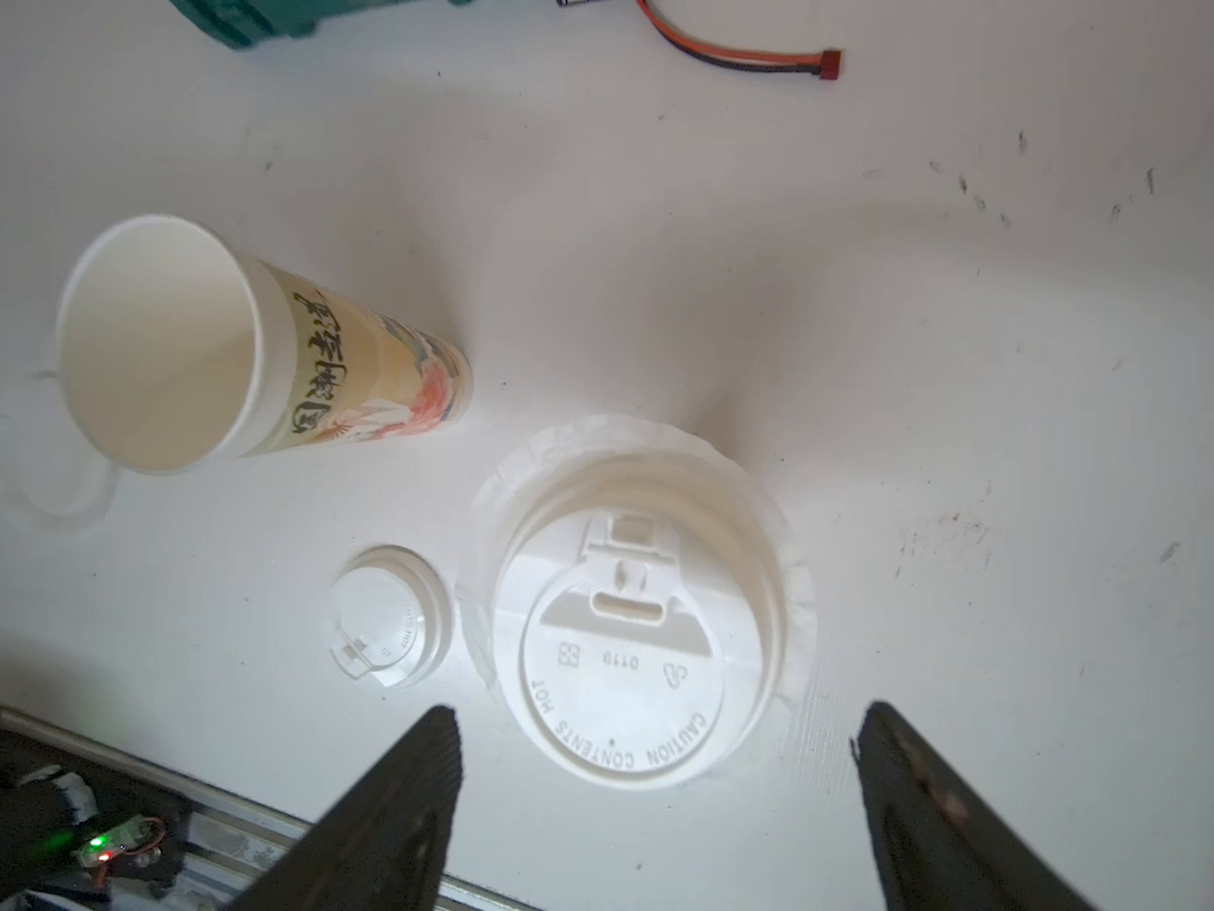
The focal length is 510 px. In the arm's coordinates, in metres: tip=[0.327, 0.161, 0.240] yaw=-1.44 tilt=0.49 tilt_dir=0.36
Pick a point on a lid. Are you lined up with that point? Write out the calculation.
Lid: pixel (621, 631)
Spot straight below the gripper: (676, 635)
Gap right in the picture: about -0.017 m
Gap up in the picture: about -0.001 m
Picture right, in the arm's axes = (cos(yaw), sin(yaw)) = (cos(-1.44), sin(-1.44)) = (0.130, -0.991)
Picture up, in the arm's axes = (-sin(yaw), cos(yaw)) = (0.991, 0.130)
Move = gap right * picture right + gap up * picture up = -0.017 * (0.130, -0.991) + (-0.001) * (0.991, 0.130) = (-0.003, 0.017) m
New position = tip + move = (0.327, 0.161) + (-0.003, 0.017) = (0.324, 0.178) m
Length of the move = sqrt((-0.003)^2 + 0.017^2) = 0.017 m
Lined up (within 0.02 m)? 0.017 < 0.02, so yes
